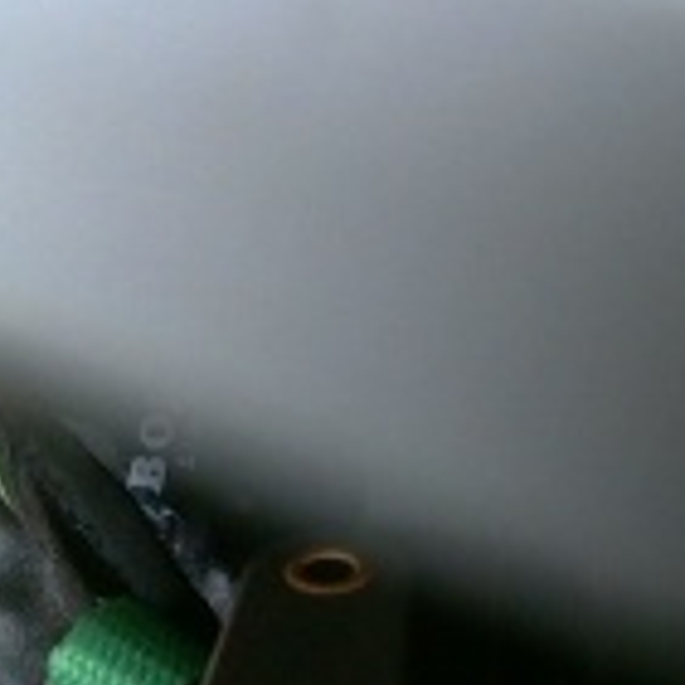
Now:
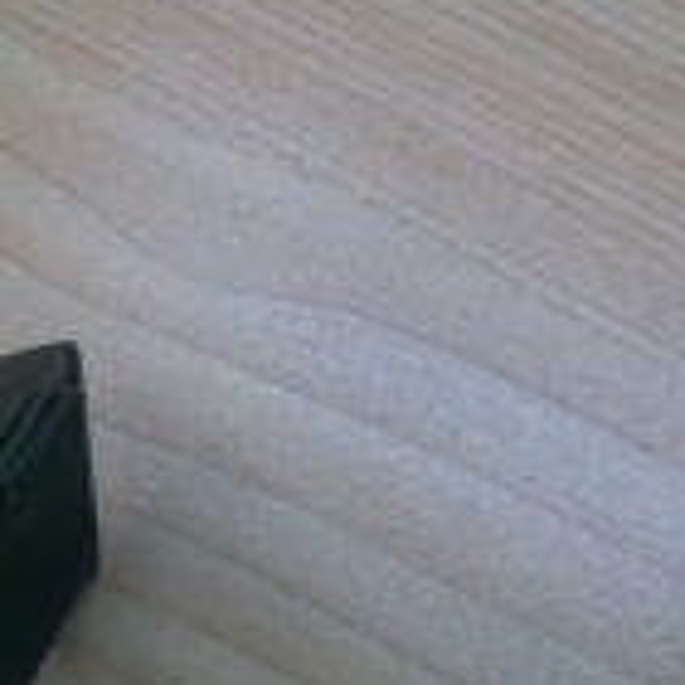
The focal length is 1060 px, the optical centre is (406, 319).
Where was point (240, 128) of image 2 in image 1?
out of view
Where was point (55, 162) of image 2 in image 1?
out of view
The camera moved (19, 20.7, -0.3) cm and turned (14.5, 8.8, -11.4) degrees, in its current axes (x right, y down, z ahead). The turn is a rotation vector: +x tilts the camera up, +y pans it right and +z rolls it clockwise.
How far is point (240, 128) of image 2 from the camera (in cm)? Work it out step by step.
Match in image 1: out of view, so can't triangulate
Estimated depth ≈ 12.7 cm
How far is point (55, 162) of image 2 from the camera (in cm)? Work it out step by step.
Match in image 1: out of view, so can't triangulate
Estimated depth ≈ 12.3 cm
